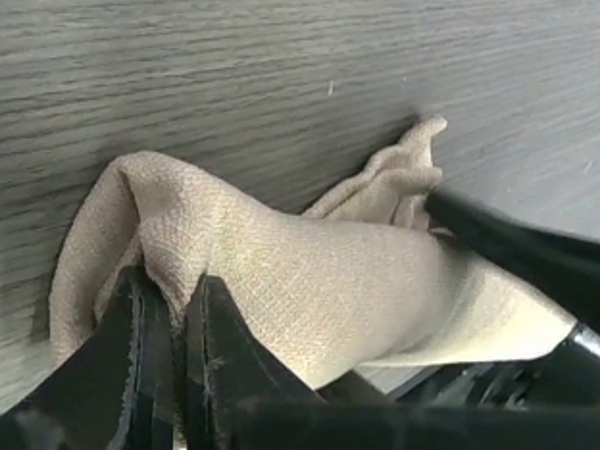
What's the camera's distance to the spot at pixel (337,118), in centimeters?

20 cm

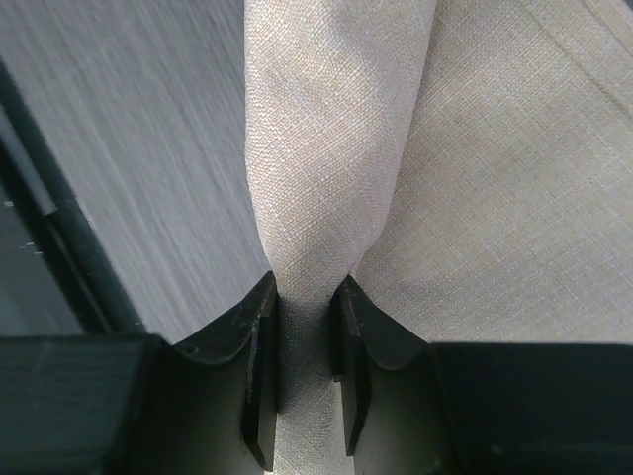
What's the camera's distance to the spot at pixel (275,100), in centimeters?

11 cm

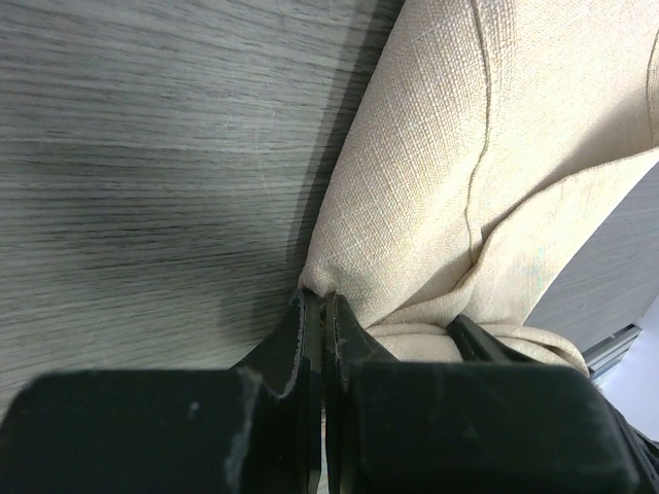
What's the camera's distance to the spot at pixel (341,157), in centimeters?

13 cm

